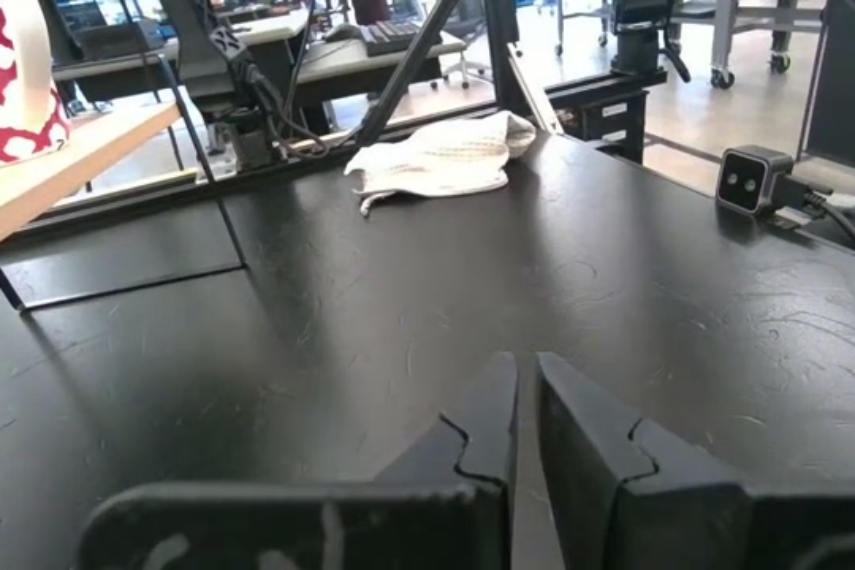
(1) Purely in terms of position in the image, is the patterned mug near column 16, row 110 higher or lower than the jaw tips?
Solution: higher
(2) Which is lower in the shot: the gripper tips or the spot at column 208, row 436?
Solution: the spot at column 208, row 436
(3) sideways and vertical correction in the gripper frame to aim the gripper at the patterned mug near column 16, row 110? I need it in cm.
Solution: left: 26.3 / up: 5.3
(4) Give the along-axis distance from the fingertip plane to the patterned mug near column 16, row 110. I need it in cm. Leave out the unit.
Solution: 19.6
